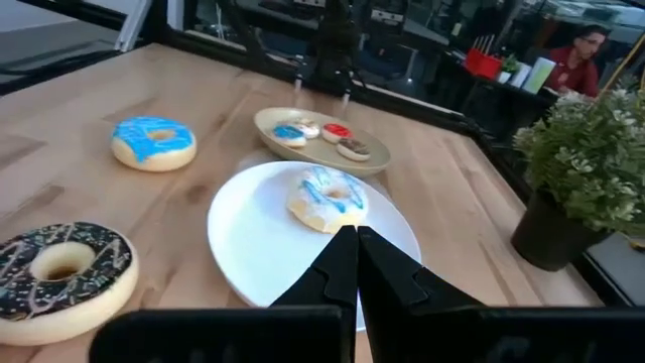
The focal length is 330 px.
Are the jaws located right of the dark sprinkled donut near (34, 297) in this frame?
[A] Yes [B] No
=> [A] Yes
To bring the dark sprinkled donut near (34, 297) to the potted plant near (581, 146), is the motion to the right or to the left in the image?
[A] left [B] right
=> [B] right
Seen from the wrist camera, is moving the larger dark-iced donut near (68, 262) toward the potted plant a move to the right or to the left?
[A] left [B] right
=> [B] right
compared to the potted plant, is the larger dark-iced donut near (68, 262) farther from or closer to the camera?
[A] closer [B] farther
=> [A] closer
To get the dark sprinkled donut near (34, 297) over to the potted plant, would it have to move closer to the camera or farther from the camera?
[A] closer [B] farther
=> [B] farther
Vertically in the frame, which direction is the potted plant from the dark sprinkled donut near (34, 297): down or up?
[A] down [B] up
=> [B] up
